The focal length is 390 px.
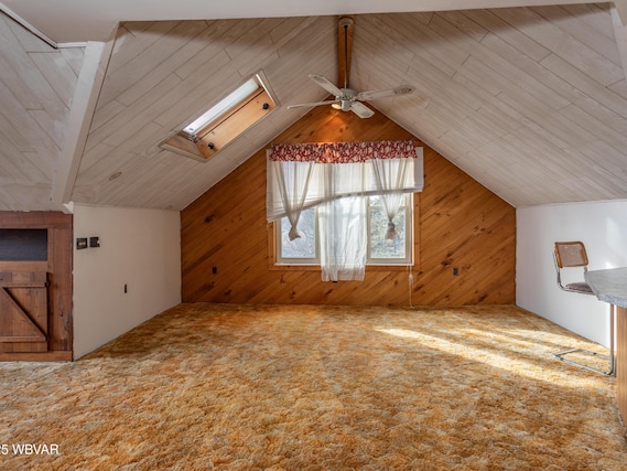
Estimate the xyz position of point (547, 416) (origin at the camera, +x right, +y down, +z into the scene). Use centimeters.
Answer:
(141, 109, 232)

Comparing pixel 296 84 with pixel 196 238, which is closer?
pixel 296 84

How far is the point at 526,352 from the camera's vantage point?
345 centimetres

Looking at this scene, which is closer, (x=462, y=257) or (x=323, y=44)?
(x=323, y=44)

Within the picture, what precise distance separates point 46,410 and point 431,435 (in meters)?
2.36

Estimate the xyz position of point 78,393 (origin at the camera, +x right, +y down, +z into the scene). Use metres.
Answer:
(-1.64, 1.10, 2.74)

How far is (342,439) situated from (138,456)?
1.05 metres

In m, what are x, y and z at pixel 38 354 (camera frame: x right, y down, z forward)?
(-2.39, 1.03, 3.41)

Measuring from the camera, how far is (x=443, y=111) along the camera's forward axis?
13.1ft

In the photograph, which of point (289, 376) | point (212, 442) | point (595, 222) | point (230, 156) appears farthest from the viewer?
point (230, 156)

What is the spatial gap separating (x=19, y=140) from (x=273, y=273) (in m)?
3.45

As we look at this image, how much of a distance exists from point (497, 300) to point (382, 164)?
249 cm

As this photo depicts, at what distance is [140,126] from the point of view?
3.09m

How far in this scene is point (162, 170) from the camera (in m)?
4.09

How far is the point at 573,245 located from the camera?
333 centimetres

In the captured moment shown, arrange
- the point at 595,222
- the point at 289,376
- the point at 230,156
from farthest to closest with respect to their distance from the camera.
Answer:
1. the point at 230,156
2. the point at 595,222
3. the point at 289,376

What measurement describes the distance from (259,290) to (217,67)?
334 centimetres

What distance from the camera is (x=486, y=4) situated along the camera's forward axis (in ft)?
5.74

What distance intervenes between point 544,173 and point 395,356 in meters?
2.33

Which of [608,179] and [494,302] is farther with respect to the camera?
[494,302]

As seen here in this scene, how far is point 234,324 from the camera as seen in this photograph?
4.50 m

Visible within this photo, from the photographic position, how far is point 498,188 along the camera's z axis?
5.01 meters

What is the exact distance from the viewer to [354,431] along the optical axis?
2.17 metres
